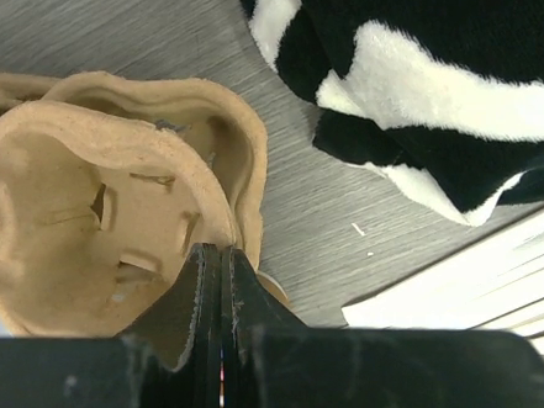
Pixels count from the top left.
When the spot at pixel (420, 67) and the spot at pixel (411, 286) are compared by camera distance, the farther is the spot at pixel (411, 286).
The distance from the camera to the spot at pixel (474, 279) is 30.4 cm.
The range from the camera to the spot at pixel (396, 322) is 31.8 cm.
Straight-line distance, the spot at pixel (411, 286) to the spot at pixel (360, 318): 3.8 cm.
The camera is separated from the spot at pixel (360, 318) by 31.9 cm.
